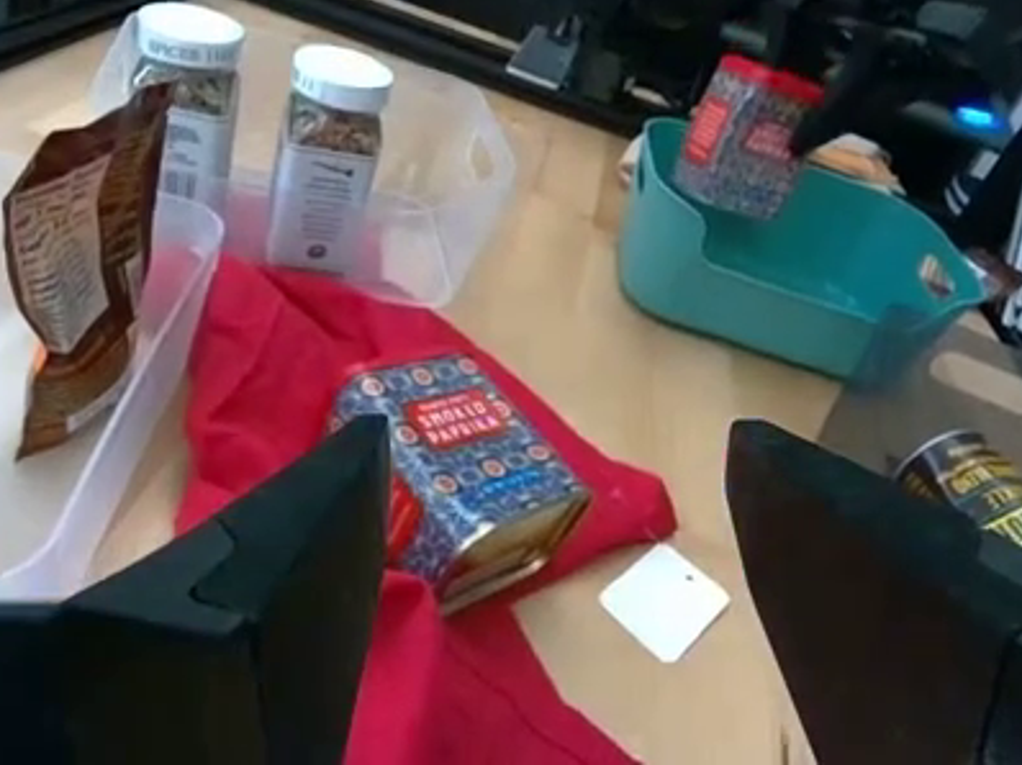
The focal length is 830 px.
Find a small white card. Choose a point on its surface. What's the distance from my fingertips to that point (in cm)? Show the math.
Where the fingertips would meet: at (539, 457), depth ≈ 11.0 cm
Small white card: at (663, 599), depth ≈ 32.2 cm
Forward = object depth − fingertip depth = 32.2 − 11.0 = 21.2 cm
Right of the fingertips ≈ 6.8 cm
Down from the fingertips ≈ 9.2 cm
Total distance = √(forward² + right² + down²) = √(21.2² + 6.8² + 9.2²) = 24.1 cm
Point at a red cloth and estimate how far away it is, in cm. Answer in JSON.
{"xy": [463, 704], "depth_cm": 23.0}
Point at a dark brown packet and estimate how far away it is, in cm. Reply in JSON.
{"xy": [86, 186], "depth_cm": 25.8}
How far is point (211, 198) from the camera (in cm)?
37.0
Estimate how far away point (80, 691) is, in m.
0.039
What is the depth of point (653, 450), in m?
0.397
